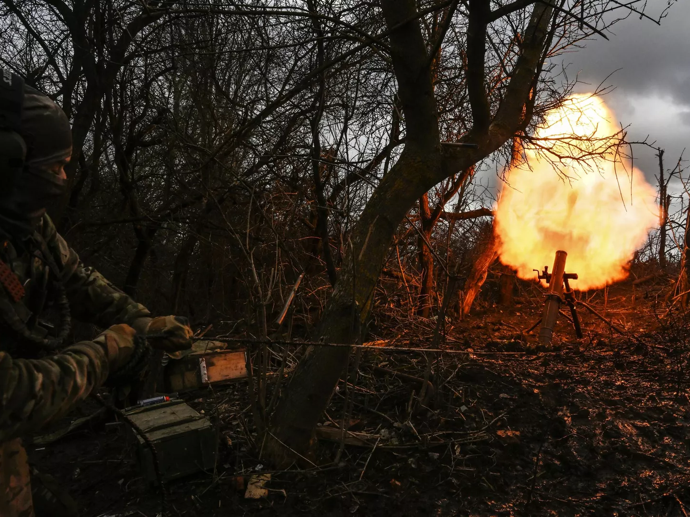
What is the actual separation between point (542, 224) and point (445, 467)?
6.85m

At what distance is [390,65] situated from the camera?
5.84m

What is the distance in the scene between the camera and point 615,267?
33.5 ft

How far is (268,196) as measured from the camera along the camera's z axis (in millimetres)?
4980

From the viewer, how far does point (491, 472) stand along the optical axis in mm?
3654

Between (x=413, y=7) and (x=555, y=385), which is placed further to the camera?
(x=555, y=385)

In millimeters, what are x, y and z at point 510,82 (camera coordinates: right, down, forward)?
(1607, -1709, 4826)

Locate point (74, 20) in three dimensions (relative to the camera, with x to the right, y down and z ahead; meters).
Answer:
(-2.88, -2.55, 5.66)

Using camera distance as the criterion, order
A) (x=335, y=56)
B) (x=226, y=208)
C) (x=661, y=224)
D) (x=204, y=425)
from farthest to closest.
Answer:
(x=661, y=224)
(x=226, y=208)
(x=335, y=56)
(x=204, y=425)

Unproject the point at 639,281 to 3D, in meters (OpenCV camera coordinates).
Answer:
(6.99, 0.55, 11.59)

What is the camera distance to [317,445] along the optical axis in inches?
151

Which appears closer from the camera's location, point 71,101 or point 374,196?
point 374,196

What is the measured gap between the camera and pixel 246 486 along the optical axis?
11.8 ft

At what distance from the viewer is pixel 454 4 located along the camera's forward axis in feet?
10.6

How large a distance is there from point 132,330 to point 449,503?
2.36 meters

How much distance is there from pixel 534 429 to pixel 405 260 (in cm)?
393

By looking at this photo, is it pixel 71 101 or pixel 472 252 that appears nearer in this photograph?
pixel 71 101

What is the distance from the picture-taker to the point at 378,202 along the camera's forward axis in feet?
12.6

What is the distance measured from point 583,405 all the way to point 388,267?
132 inches

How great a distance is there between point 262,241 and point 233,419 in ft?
5.21

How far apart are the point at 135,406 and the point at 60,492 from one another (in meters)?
1.90

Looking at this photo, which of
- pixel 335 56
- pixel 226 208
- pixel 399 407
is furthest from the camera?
pixel 226 208

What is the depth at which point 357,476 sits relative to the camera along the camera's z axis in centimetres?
365
